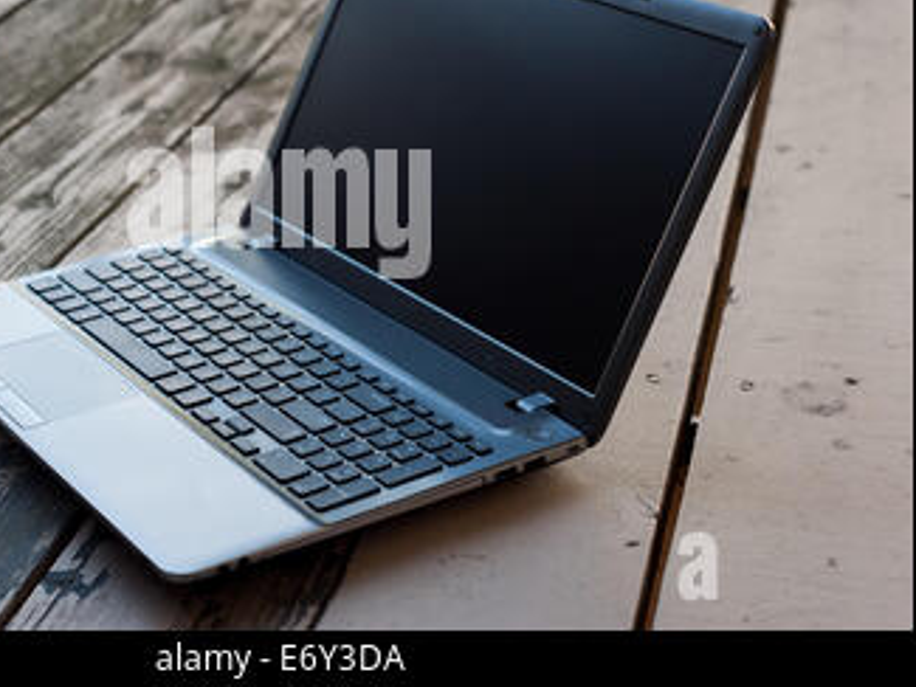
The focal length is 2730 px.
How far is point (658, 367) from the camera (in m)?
1.53
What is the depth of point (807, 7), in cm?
218.2
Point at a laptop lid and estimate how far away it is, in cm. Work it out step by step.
Location: (505, 153)
Opposite edges: (314, 46), (680, 249)
Apparent size = √((680 - 314)² + (249 - 46)²) = 419 px
True size ≈ 22.2 cm
Distance from the camera = focal length · true size / apparent size = 2730 · 22.2 / 419 = 144.6 cm
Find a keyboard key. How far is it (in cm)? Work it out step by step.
Location: (128, 347)
Opposite edges: (88, 322), (170, 373)
Apparent size = √((170 - 88)² + (373 - 322)²) = 97 px
True size ≈ 5.2 cm
Distance from the camera = focal length · true size / apparent size = 2730 · 5.2 / 97 = 146.4 cm
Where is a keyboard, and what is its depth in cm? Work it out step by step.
Location: (257, 378)
Opposite edges: (43, 277), (432, 474)
Apparent size = √((432 - 43)² + (474 - 277)²) = 436 px
True size ≈ 23.0 cm
Distance from the camera = focal length · true size / apparent size = 2730 · 23.0 / 436 = 144.0 cm
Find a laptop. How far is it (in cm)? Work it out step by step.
Location: (379, 266)
Opposite edges: (57, 477), (759, 21)
Apparent size = √((759 - 57)² + (477 - 21)²) = 837 px
True size ≈ 44.2 cm
Distance from the camera = focal length · true size / apparent size = 2730 · 44.2 / 837 = 144.2 cm
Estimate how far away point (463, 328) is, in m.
1.45
